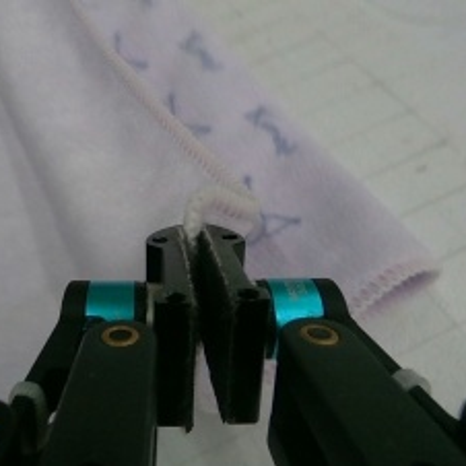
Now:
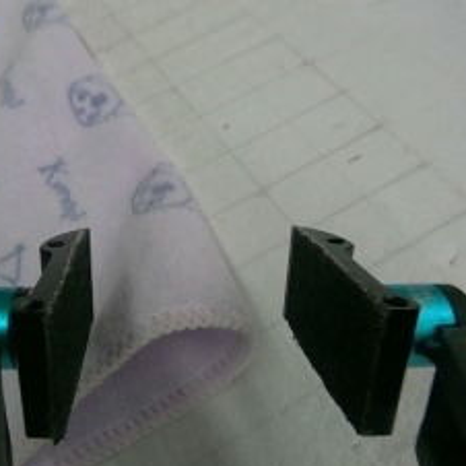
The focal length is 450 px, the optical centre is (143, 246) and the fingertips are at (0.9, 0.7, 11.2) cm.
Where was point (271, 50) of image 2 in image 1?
[344, 70]
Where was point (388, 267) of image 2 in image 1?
[452, 263]
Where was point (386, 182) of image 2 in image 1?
[450, 191]
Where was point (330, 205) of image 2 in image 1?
[400, 207]
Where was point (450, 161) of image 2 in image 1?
out of view
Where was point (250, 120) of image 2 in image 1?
[326, 130]
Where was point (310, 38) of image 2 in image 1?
[380, 61]
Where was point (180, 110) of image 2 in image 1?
[275, 115]
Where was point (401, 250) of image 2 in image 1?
[463, 249]
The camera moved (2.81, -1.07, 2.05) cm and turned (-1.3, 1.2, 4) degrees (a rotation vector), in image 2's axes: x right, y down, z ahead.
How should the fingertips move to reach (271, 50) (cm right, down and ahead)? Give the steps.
In image 1: (344, 70)
Lens distortion: small
Without the rotation = (344, 70) rotated by (1.3, -1.2, -4) degrees = (322, 46)
Shift in x = 322 - 271 = 51 px
Pixels from centre = 322 - 143 = 179 px
Depth = (focal length * move right - pixels from centre * move ahead) / shift = (450 * 2.81 - 179 * 2.05) / 51 = (1264.5 - 366.95) / 51 = 897.55 / 51 = 17.6 cm
Right of the camera = (x - centre x) * depth / focal length = (271 - 143) * 17.6 / 450 = 5.0 cm
Down from the camera = (y - centre y) * depth / focal length = (50 - 246) * 17.6 / 450 = -7.7 cm
From the fingertips = (right, down, depth) - fingertips = (5.0, -7.7, 17.6) - (0.9, 0.7, 11.2) = (4.1, -8.4, 6.4) cm
Would the fingertips close on that exact spot? no
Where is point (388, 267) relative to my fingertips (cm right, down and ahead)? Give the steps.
In image 1: (452, 263)
Lens distortion: small
Without the rotation = (452, 263) rotated by (1.3, -1.2, -4) degrees = (438, 232)
Shift in x = 438 - 388 = 50 px
Pixels from centre = 438 - 143 = 295 px
Depth = (focal length * move right - pixels from centre * move ahead) / shift = (450 * 2.81 - 295 * 2.05) / 50 = (1264.5 - 604.75) / 50 = 659.75 / 50 = 13.2 cm
Right of the camera = (x - centre x) * depth / focal length = (388 - 143) * 13.2 / 450 = 7.2 cm
Down from the camera = (y - centre y) * depth / focal length = (267 - 246) * 13.2 / 450 = 0.6 cm
From the fingertips = (right, down, depth) - fingertips = (7.2, 0.6, 13.2) - (0.9, 0.7, 11.2) = (6.3, -0.1, 2.0) cm
Would the fingertips close on that exact spot? no
